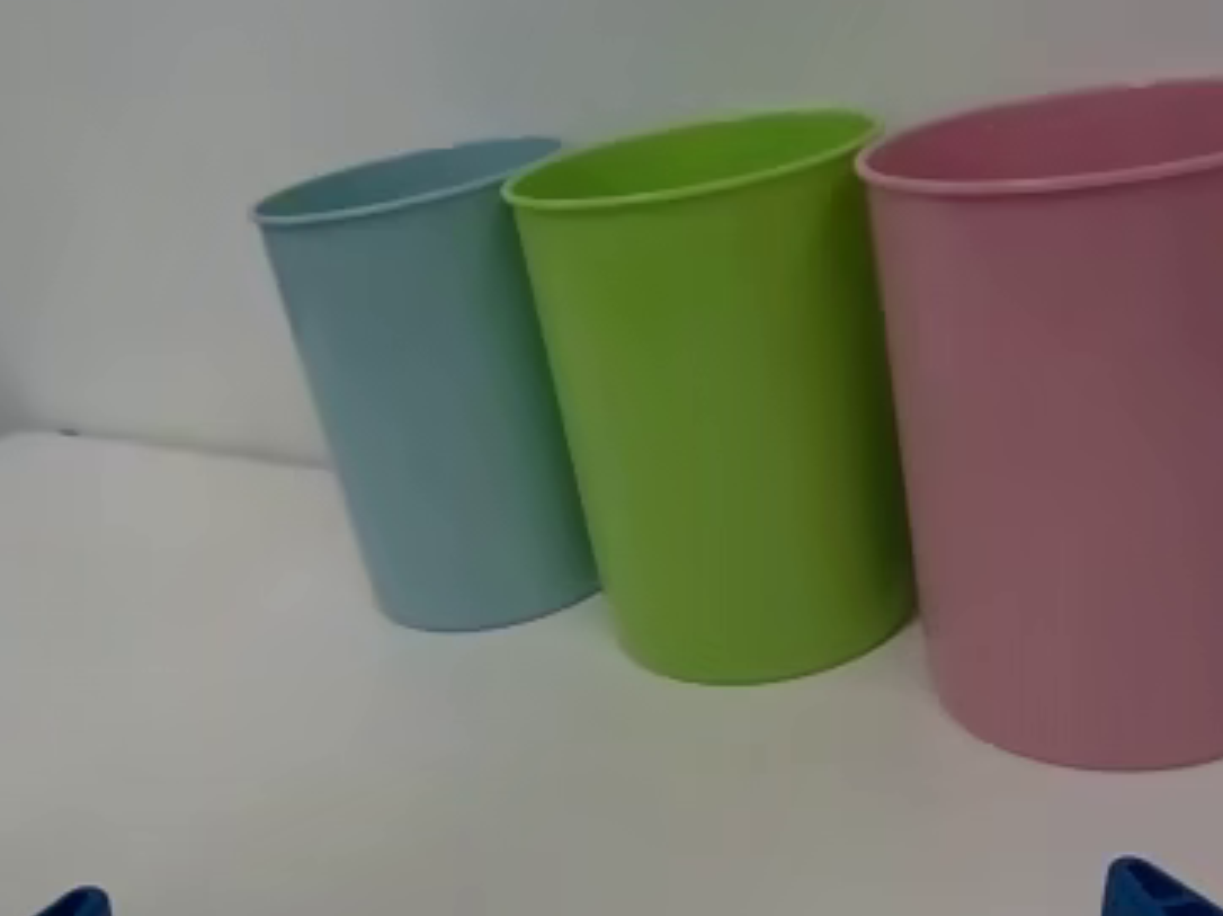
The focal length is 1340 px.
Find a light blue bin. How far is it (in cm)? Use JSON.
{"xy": [413, 319], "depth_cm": 61.5}
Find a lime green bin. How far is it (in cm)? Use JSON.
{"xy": [714, 343], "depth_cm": 52.3}
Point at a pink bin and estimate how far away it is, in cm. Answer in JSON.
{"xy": [1106, 373], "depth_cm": 42.5}
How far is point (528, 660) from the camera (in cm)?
65.3
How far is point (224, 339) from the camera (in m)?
0.965
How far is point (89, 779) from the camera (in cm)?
62.6
